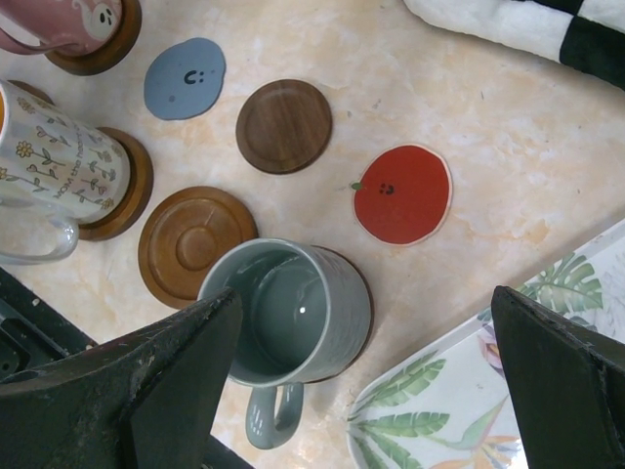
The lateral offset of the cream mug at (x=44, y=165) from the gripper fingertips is 23.6 centimeters left.
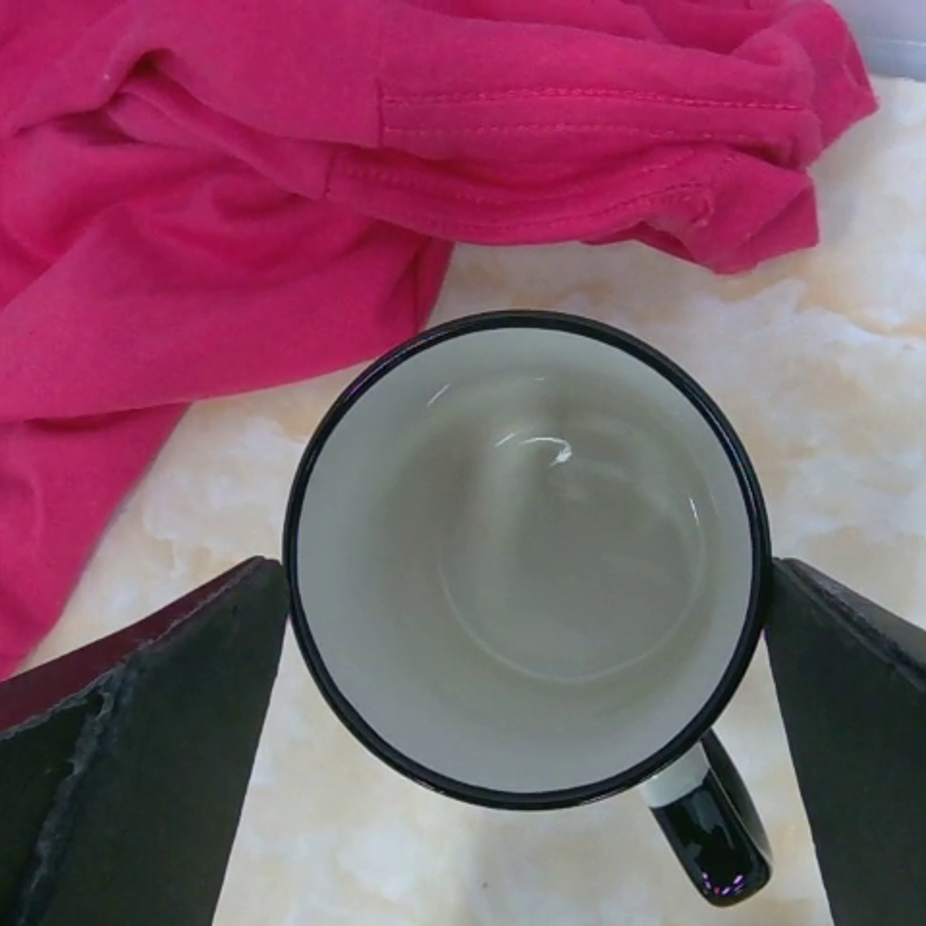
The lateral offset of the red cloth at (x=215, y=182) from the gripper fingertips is 8.8 centimeters left.
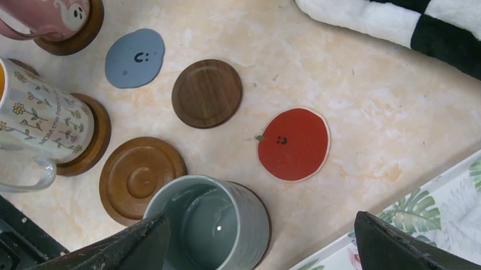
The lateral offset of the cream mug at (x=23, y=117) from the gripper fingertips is 23.2 centimeters left.
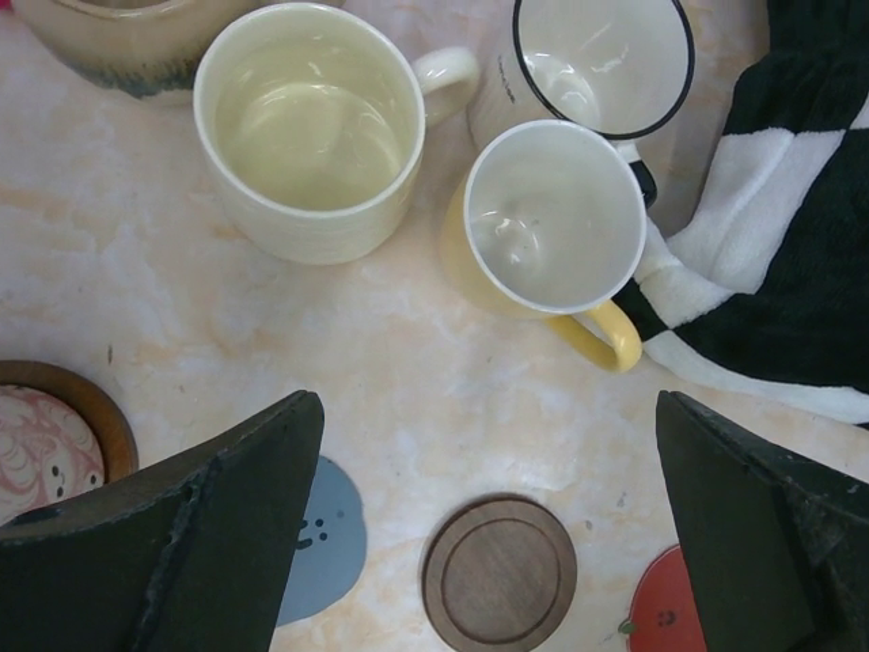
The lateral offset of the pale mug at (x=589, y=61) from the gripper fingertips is 5.8 centimeters right.
